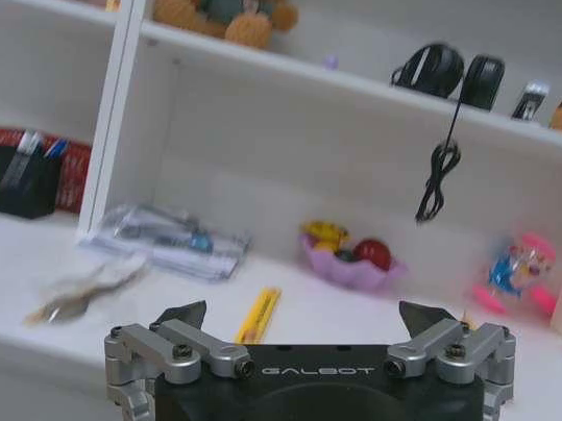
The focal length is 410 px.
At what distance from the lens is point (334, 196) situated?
0.896 meters

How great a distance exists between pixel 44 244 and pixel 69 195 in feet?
0.647

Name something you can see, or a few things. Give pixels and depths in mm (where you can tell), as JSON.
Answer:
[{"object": "bagged cable", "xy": [164, 238]}, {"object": "yellow ruler", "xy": [258, 315], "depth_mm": 504}]

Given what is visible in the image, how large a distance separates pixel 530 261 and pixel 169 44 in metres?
0.778

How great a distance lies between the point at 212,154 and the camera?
35.17 inches

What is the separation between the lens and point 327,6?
840 mm

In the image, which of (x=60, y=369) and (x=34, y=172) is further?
(x=34, y=172)

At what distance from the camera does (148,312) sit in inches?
17.34

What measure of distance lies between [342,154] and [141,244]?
0.464m

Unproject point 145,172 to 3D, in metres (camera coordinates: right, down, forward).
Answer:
(-0.268, -0.075, 0.811)

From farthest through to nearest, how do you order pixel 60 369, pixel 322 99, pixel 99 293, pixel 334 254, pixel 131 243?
1. pixel 322 99
2. pixel 334 254
3. pixel 131 243
4. pixel 99 293
5. pixel 60 369

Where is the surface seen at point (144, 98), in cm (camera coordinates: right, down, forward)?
(-23.7, -19.5, 71.2)

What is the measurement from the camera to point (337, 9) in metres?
0.841

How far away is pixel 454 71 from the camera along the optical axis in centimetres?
63.7

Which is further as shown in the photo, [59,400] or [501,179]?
[501,179]

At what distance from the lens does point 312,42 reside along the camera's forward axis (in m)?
0.851

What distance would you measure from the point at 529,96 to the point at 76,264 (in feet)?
2.456

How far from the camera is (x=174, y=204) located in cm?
91.0
